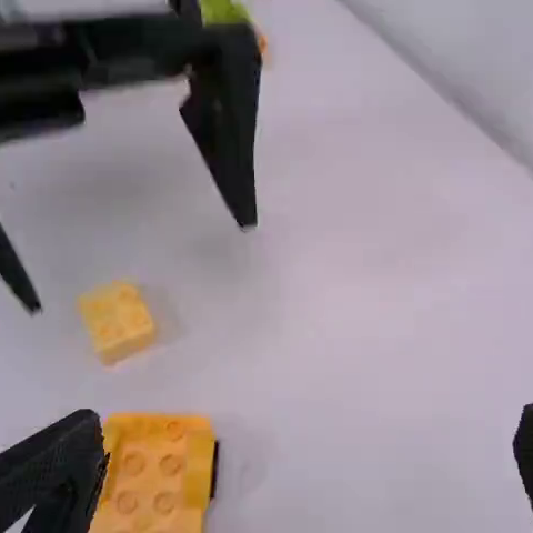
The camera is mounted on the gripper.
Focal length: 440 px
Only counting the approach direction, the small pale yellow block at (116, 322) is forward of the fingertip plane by 132 millimetres.
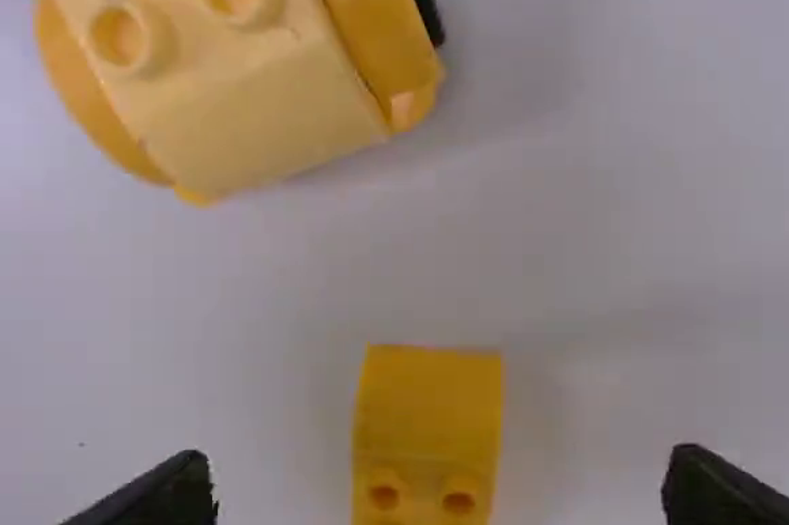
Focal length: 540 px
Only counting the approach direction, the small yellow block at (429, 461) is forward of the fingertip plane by 10 millimetres.
